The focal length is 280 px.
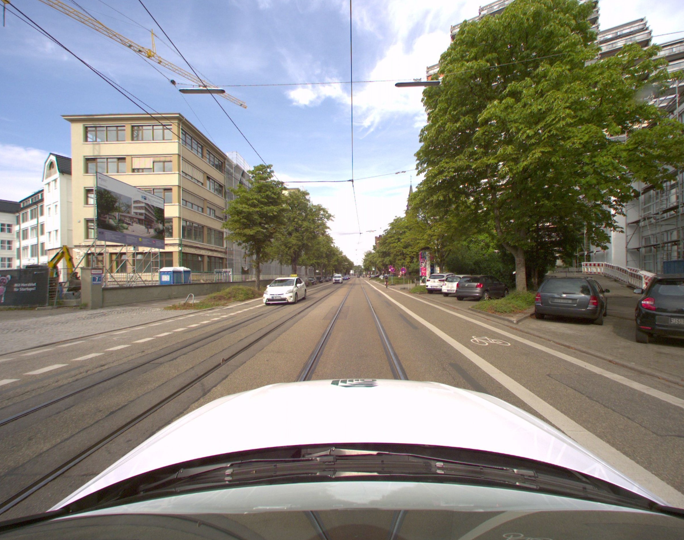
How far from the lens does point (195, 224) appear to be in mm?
38852

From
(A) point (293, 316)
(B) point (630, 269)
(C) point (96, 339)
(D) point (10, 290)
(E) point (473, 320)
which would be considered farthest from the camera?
(B) point (630, 269)

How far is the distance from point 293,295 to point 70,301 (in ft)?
37.1

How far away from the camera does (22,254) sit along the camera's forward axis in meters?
66.6

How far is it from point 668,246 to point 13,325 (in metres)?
34.2

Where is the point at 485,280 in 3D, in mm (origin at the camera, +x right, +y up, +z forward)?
(7946, -601, 15037)

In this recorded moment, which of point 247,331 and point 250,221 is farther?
point 250,221

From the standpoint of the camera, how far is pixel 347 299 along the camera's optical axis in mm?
17448

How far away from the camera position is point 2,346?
23.4ft

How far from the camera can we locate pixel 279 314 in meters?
11.1

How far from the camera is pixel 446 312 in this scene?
37.4 feet

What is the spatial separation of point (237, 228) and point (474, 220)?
56.6 ft

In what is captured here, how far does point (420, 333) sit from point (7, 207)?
10347 centimetres

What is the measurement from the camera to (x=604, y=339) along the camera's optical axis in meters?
6.24

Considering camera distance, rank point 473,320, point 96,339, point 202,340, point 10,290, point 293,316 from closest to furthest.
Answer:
point 202,340 < point 96,339 < point 473,320 < point 293,316 < point 10,290

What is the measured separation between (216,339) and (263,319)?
311cm

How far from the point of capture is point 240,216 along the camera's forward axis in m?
21.8

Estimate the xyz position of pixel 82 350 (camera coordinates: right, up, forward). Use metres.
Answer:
(-5.67, -1.74, 6.23)

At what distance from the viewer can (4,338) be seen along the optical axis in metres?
7.96

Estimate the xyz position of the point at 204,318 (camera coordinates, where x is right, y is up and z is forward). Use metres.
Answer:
(-5.37, -1.87, 11.03)

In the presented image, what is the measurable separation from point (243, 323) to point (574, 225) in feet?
57.5

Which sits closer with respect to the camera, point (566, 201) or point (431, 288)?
point (566, 201)
